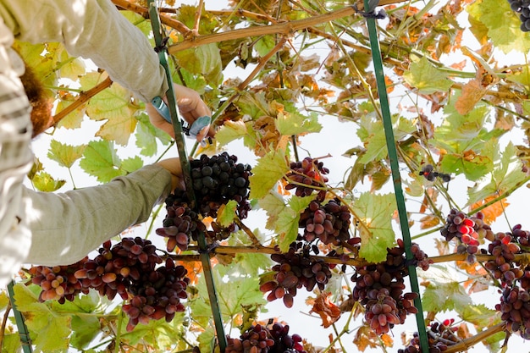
the dark purple grape bunch near (157, 295) width (real) (metres) = 0.11
viewer distance to the dark purple grape bunch near (157, 295) (metres) = 1.90
direct distance the dark purple grape bunch near (157, 295)–the shirt sleeve near (91, 214) (metres) = 0.24
